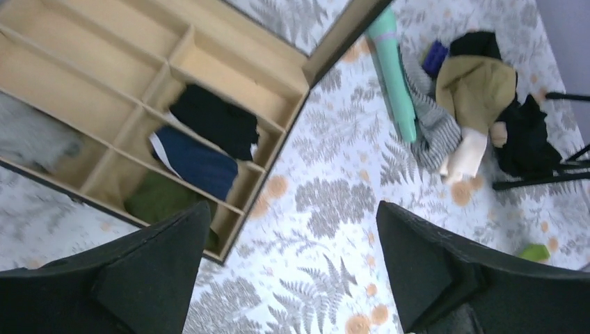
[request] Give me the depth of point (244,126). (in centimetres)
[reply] ~37.6 cm
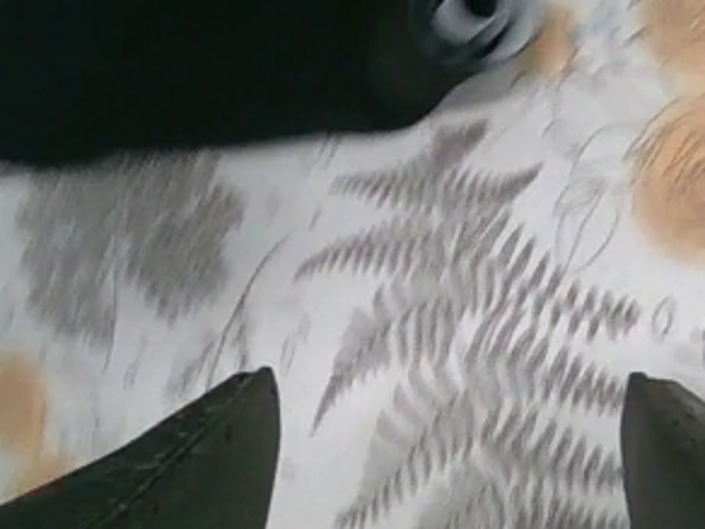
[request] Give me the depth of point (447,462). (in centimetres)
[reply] ~27.8 cm
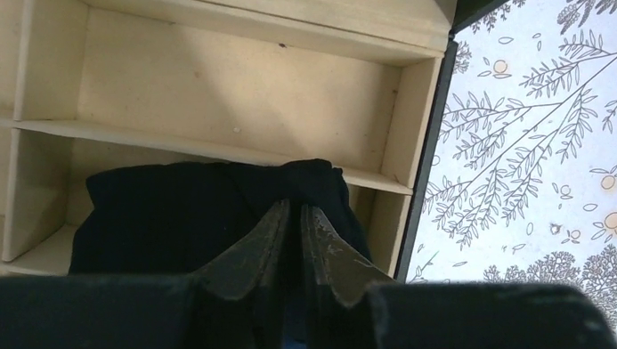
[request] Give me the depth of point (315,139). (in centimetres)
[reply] ~20.2 cm
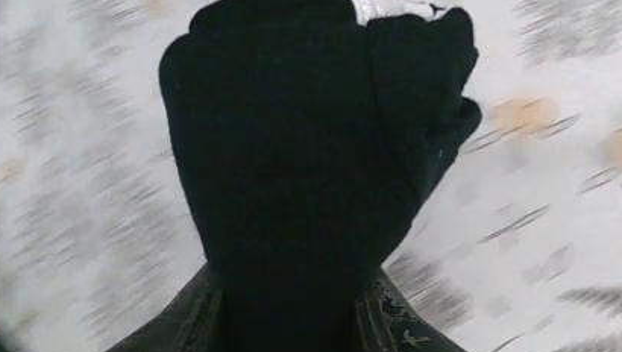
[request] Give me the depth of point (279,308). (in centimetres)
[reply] ~12.4 cm
